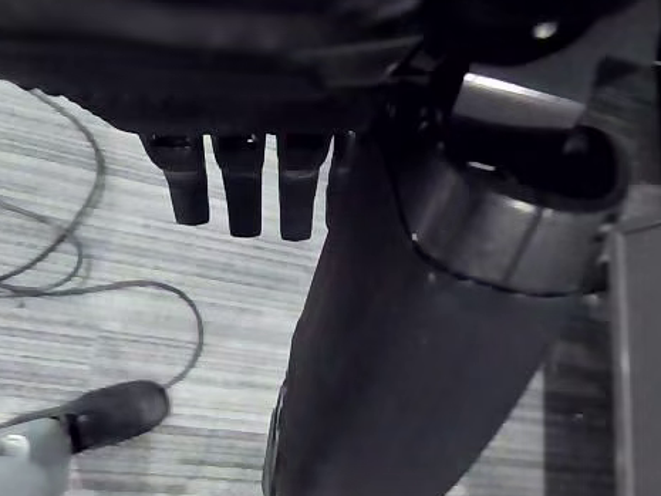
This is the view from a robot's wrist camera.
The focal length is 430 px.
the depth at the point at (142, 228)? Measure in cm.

59.3

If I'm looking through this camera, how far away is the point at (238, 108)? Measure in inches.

2.6

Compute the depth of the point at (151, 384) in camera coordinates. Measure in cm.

51.6

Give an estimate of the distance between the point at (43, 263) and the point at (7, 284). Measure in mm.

48

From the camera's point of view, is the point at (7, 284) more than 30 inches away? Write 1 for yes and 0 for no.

0

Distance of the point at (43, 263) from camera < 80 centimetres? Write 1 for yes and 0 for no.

1

